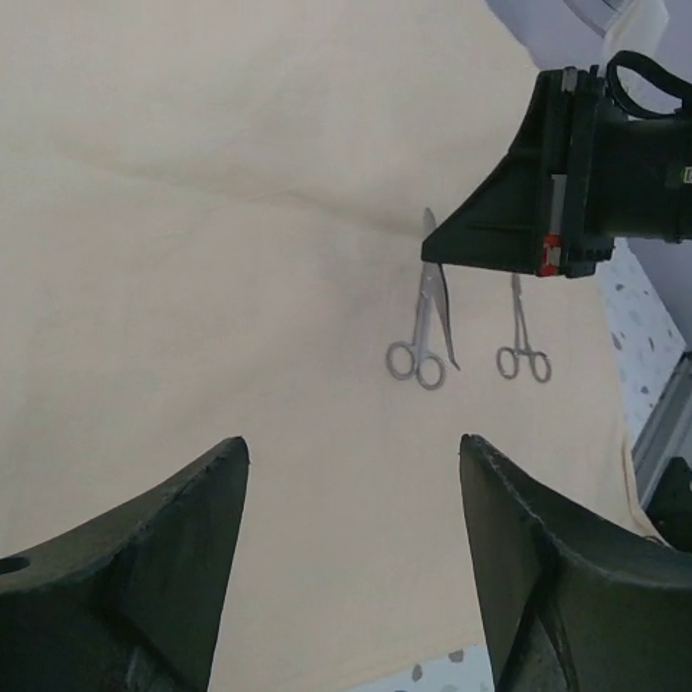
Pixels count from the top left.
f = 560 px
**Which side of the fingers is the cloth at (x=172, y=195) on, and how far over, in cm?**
Probably 12.0 cm to the left.

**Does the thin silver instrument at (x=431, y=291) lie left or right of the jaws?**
For the thin silver instrument at (x=431, y=291), it's right.

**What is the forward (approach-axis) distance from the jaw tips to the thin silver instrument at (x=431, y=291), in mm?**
I'd say 255 mm.

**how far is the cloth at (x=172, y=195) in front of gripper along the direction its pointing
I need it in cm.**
Close to 21.8 cm.

